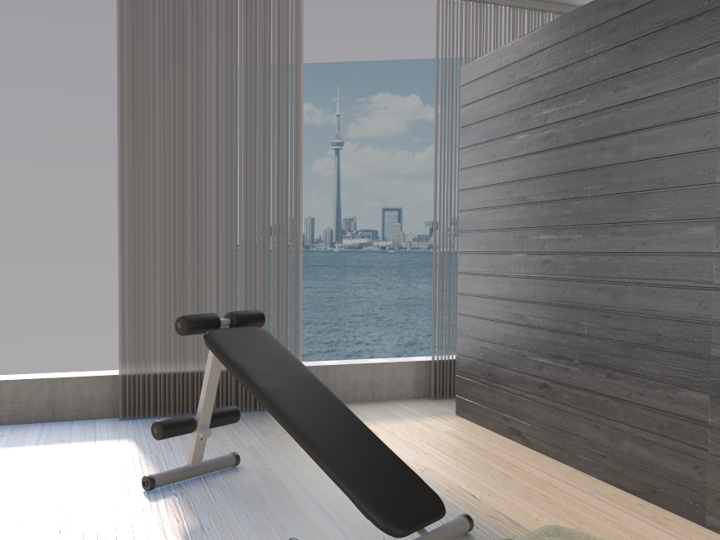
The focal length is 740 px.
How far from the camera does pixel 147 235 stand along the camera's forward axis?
171 inches

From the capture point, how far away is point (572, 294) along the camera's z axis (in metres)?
3.46

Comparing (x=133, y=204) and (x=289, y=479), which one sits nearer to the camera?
(x=289, y=479)

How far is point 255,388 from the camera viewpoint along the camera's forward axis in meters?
2.73

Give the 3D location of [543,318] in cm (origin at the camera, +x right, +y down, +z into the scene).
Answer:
(92, 24, 368)

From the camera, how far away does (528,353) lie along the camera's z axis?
3.80m

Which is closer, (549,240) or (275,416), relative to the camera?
(275,416)

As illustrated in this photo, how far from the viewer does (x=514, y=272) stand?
393 cm

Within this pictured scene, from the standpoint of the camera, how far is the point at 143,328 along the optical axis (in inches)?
172

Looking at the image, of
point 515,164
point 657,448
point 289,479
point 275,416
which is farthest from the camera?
point 515,164

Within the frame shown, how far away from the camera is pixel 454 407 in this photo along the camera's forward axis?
15.7ft

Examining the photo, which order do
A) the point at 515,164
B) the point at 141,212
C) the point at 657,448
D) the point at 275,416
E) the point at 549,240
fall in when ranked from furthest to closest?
the point at 141,212
the point at 515,164
the point at 549,240
the point at 657,448
the point at 275,416

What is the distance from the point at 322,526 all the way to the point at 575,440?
1385 mm

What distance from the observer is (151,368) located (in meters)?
4.37

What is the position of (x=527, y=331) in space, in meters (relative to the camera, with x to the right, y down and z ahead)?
(0.87, 0.32, 3.82)

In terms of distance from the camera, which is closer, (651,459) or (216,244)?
(651,459)

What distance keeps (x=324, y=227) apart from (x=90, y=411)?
99.6ft

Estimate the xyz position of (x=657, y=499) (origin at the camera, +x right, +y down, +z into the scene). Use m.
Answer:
(1.19, 0.92, 2.93)

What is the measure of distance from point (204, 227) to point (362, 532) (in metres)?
2.39

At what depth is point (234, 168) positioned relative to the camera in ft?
14.8

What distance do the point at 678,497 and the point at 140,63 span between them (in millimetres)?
3582

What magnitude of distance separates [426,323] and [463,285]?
29555 mm

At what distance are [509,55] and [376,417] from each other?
2.23m
